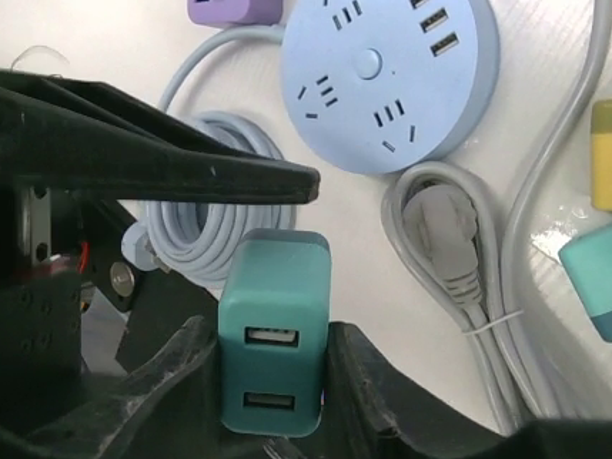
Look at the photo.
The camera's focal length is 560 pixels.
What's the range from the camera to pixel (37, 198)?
roughly 16.4 cm
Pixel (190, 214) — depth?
roughly 38.1 cm
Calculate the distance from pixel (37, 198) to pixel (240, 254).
roughly 7.1 cm
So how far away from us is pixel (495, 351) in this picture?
roughly 26.8 cm
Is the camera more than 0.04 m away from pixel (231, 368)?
yes
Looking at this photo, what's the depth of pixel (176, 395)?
roughly 8.8 cm
